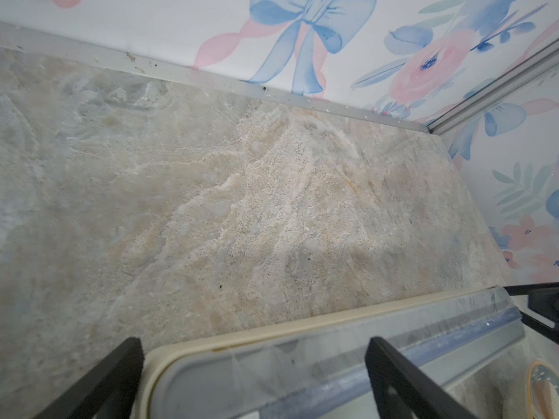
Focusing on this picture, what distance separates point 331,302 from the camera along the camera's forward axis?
0.678 feet

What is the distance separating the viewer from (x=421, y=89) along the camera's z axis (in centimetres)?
46.3

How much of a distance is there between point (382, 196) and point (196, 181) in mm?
248

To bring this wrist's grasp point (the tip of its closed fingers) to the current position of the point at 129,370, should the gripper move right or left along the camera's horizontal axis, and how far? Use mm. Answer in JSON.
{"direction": "left", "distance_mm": 44}

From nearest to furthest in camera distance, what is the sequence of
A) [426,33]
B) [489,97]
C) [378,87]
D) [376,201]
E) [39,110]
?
1. [39,110]
2. [376,201]
3. [426,33]
4. [378,87]
5. [489,97]

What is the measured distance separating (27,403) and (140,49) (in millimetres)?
240

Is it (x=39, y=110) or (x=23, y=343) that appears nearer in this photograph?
(x=23, y=343)

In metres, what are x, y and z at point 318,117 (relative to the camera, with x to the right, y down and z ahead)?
(0.048, -0.108, 0.305)

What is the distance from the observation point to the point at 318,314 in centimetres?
19.4

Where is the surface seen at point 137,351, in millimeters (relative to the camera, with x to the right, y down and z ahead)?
(-55, 51, 84)

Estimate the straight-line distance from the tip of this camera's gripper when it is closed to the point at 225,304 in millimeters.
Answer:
64

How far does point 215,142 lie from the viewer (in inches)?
7.72

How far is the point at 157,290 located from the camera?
131 millimetres

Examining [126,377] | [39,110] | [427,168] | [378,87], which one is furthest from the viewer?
[427,168]

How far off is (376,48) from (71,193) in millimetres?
369

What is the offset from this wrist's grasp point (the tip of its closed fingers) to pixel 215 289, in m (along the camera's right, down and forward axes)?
(-0.033, -0.002, 0.057)

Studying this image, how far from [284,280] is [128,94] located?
17.7cm

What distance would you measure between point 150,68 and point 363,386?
260 millimetres

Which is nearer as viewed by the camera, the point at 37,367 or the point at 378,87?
the point at 37,367

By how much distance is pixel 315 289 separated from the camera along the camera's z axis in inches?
7.90

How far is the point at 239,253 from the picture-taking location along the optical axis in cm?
17.2

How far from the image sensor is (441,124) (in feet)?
1.969

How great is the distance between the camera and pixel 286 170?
0.235 meters

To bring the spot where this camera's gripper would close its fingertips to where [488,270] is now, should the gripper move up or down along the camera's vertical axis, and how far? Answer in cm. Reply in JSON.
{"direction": "down", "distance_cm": 4.7}

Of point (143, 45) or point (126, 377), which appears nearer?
point (126, 377)

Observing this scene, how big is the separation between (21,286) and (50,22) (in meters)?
0.179

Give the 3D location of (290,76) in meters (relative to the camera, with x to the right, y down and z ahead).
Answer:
(0.012, -0.159, 0.306)
